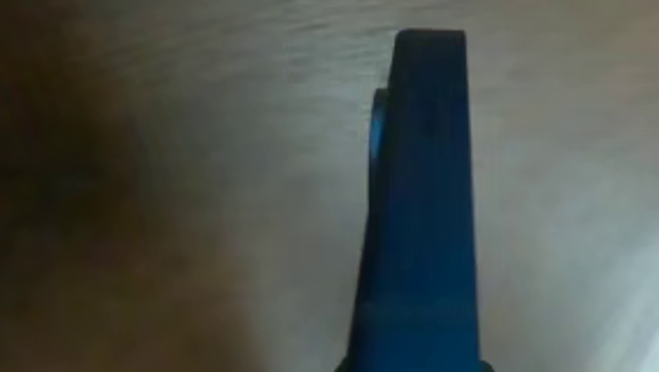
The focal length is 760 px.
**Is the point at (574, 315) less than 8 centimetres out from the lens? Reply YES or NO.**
NO

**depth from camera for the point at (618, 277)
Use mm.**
218

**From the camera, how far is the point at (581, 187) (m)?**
0.188

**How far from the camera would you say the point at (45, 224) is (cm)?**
10.0

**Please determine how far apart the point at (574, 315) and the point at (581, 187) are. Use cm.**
4.0

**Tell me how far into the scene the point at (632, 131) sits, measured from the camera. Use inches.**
7.8

